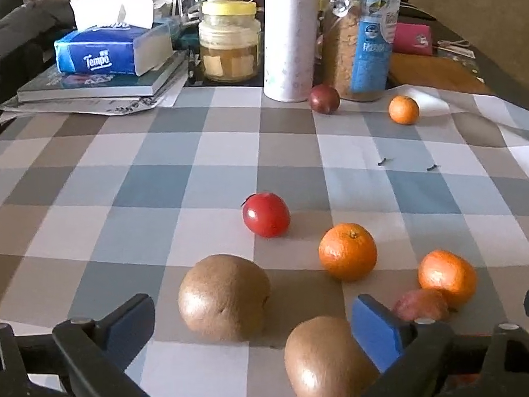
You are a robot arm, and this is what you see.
Question: What width must the gripper clear to close on the red tomato (centimetres)? Number only.
Answer: 3.6

Question: camera to the red tomato distance pls
Use centimetres. Number only.
Answer: 29.0

Question: What is the distance between the camera and the checked table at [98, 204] (centimetres)? Number only.
Answer: 33.5

